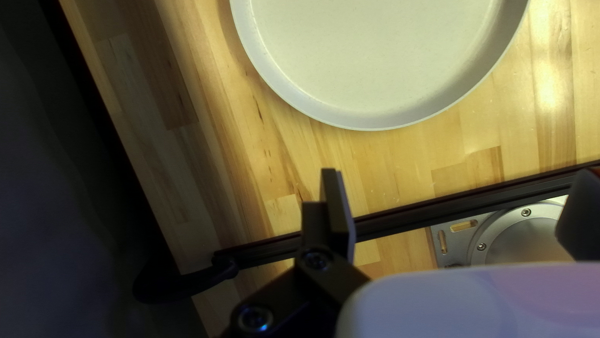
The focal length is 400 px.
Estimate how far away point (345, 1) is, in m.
0.349
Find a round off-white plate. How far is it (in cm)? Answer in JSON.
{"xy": [373, 45], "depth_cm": 36.1}
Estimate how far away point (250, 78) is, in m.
0.378
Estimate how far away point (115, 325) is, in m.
0.458
